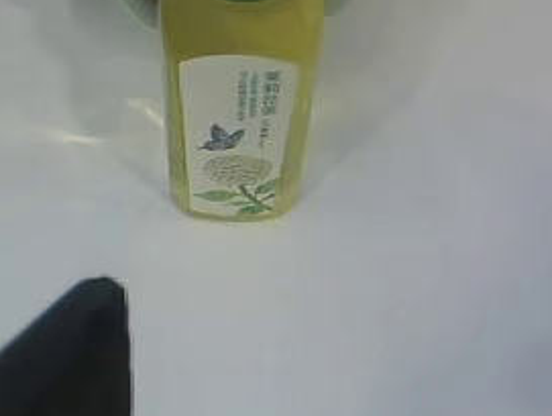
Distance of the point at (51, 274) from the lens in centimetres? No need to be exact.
45 centimeters

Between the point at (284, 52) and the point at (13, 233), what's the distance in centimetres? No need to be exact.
17 centimeters

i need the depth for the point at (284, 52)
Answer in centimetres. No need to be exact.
36 centimeters

